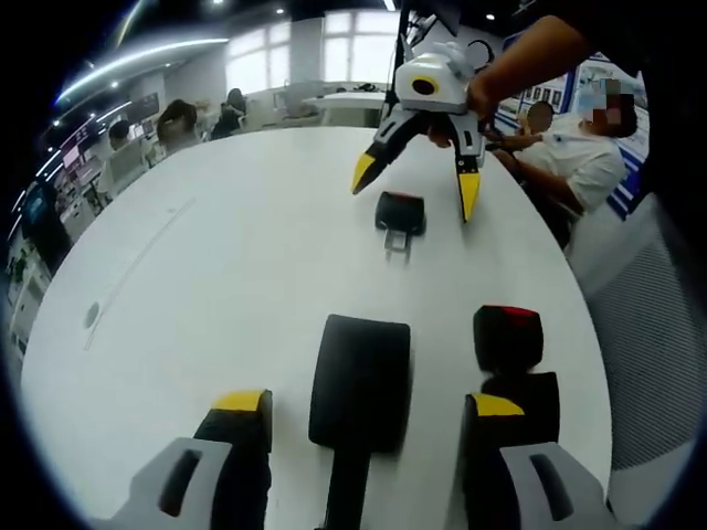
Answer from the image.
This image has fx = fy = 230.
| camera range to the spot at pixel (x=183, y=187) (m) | 0.323 |
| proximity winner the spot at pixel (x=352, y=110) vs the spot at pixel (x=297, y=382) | spot at pixel (x=297, y=382) |
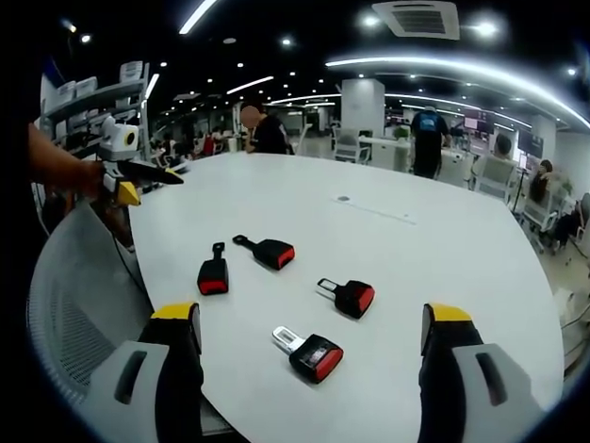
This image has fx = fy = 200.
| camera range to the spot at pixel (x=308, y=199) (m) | 0.699 |
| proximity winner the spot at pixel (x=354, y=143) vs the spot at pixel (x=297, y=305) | spot at pixel (x=297, y=305) |
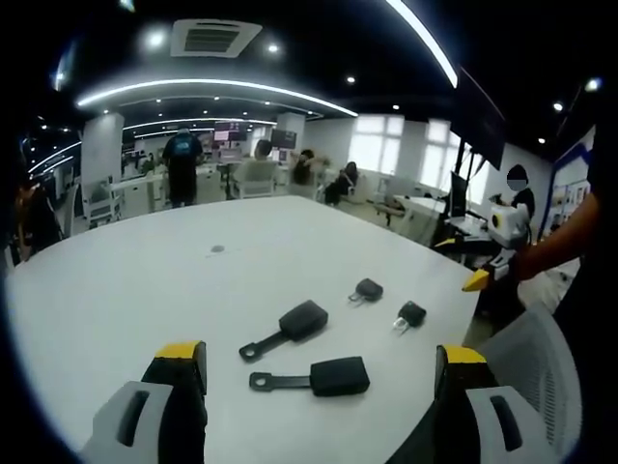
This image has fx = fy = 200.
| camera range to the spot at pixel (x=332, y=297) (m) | 0.421 |
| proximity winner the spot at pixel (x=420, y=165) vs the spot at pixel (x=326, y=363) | spot at pixel (x=326, y=363) |
